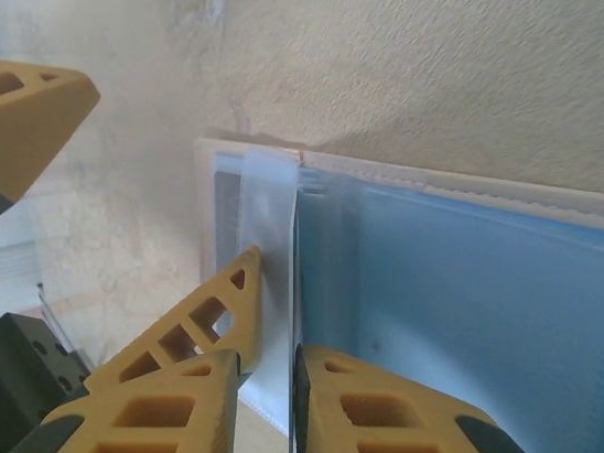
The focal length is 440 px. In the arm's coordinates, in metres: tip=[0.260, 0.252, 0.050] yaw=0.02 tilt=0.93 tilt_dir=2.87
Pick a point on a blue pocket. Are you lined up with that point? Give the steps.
Blue pocket: at (467, 279)
Spot straight below the gripper: (379, 317)
Error right in the image ≈ 0.022 m
Error up in the image ≈ 0.019 m
Image right, in the arm's axes = (cos(yaw), sin(yaw)) = (cos(0.02), sin(0.02)) = (1.000, 0.020)
Image up, in the arm's axes = (-sin(yaw), cos(yaw)) = (-0.020, 1.000)
Move = error right × image right + error up × image up = 0.022 × (1.000, 0.020) + 0.019 × (-0.020, 1.000) = (0.022, 0.019) m
Goal = tip + move = (0.260, 0.252) + (0.022, 0.019) = (0.282, 0.271) m
Distance to move = √(0.022² + 0.019²) = 0.029 m
Lined up (within 0.02 m)? 0.029 ≥ 0.02, so no
